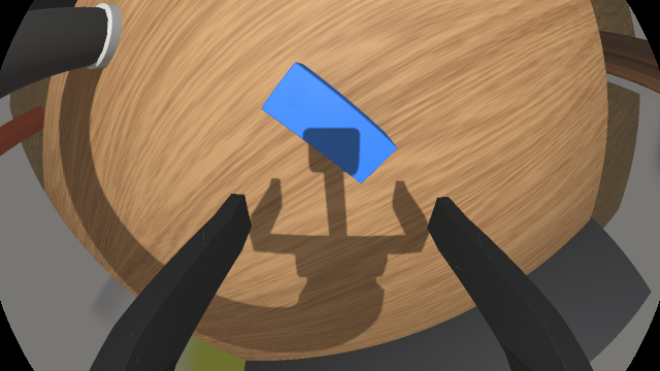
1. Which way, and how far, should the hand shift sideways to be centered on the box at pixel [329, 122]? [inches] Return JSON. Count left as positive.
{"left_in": 0.3}
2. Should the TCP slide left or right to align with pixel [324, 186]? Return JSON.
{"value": "left"}
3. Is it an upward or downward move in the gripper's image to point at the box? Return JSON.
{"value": "up"}
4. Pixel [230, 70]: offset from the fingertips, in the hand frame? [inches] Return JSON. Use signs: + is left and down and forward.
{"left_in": 3.9, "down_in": -3.2, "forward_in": 4.2}
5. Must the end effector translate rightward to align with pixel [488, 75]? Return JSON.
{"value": true}
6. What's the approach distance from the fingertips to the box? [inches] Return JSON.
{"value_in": 2.4}
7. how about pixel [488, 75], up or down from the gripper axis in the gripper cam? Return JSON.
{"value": "up"}
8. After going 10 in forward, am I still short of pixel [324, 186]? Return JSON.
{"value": false}
